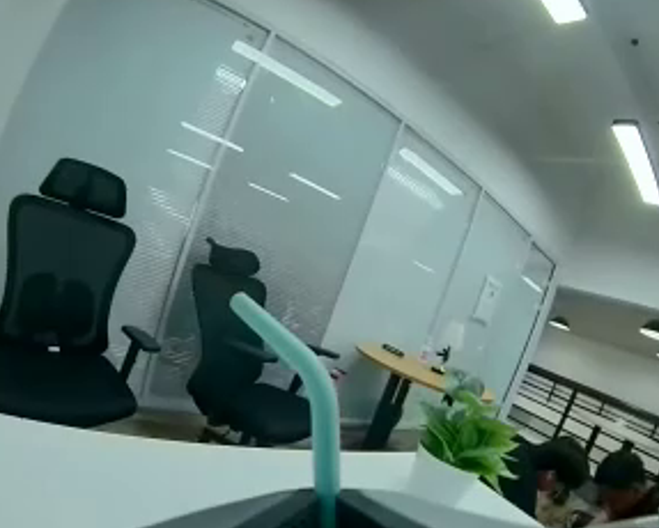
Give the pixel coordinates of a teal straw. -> (318, 418)
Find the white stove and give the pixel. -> Not in this picture.
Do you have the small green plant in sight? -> Yes.
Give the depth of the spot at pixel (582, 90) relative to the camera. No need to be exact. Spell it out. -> Two hundred fifty-seven centimetres.
